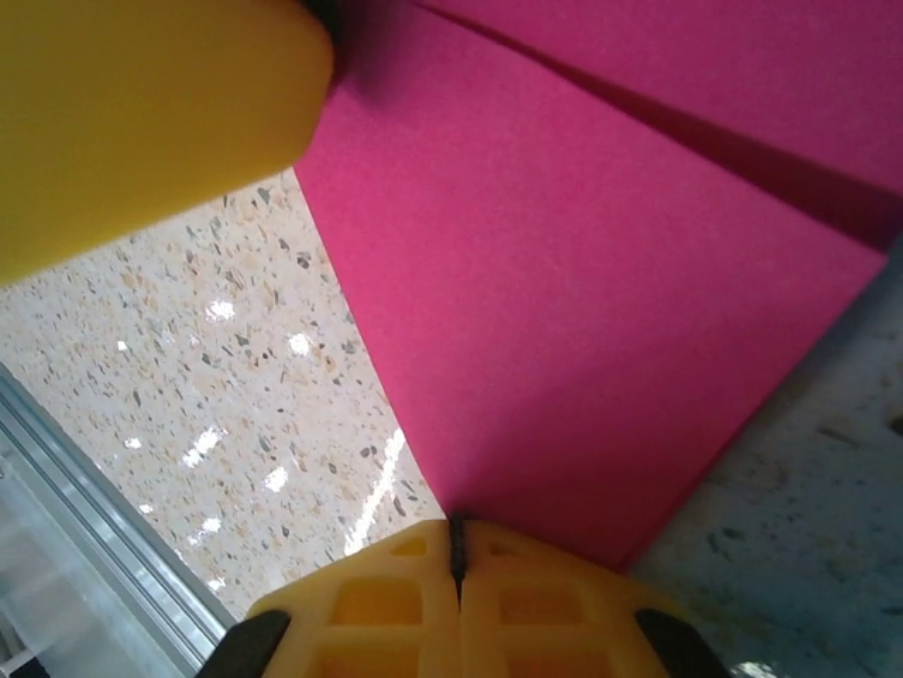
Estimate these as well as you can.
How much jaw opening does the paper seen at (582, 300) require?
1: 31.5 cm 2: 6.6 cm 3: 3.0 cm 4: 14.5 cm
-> 2
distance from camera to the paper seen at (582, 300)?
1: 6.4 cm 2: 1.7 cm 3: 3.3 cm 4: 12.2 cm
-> 1
